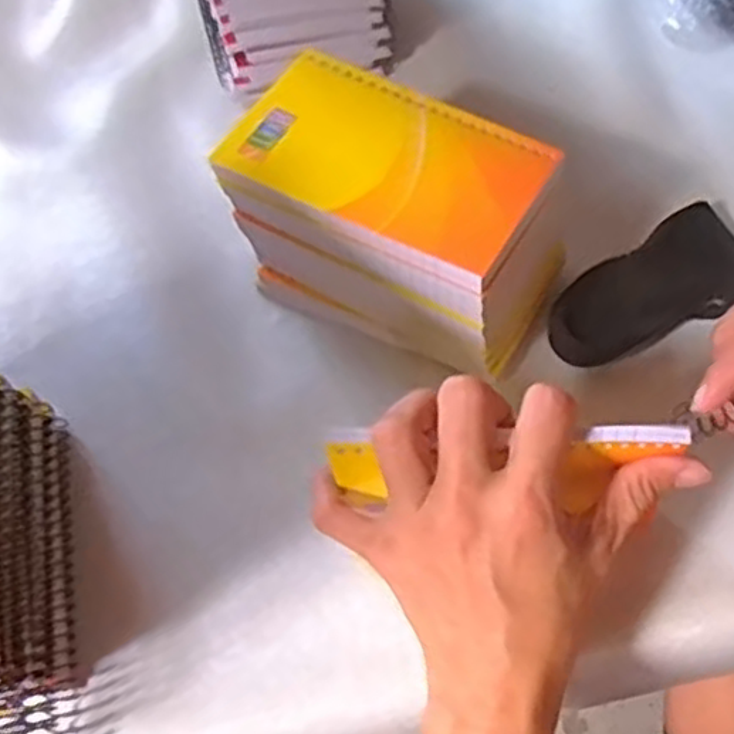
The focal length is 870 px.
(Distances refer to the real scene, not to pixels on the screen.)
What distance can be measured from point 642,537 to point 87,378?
265 millimetres

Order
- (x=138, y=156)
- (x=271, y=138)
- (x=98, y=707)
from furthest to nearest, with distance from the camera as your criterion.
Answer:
(x=138, y=156) > (x=271, y=138) > (x=98, y=707)

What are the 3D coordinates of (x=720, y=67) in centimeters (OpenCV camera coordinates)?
(21.3, -17.9, 51.5)

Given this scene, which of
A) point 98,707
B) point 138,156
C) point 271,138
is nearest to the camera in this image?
point 98,707

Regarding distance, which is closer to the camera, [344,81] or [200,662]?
[200,662]

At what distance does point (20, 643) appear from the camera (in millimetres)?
327

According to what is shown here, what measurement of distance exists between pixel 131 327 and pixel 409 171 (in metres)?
0.160

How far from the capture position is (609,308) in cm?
41.1

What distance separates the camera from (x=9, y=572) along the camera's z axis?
339mm

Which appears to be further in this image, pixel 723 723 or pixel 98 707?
pixel 723 723

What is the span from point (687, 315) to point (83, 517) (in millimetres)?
293

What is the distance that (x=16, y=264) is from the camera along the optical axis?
18.46 inches

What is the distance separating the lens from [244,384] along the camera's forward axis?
0.426 meters

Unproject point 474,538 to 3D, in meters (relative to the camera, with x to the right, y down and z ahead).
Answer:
(0.038, 0.060, 0.293)

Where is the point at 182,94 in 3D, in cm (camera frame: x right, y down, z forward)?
(-9.8, -14.9, 52.8)

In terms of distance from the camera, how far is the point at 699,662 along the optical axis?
1.110ft

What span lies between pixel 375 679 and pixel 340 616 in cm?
3.1

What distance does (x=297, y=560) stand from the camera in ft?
1.228

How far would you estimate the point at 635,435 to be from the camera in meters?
0.303

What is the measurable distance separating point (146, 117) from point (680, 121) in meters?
0.299

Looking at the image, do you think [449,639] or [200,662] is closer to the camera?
[449,639]

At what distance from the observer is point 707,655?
33.8 centimetres

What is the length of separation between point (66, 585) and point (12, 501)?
0.041m
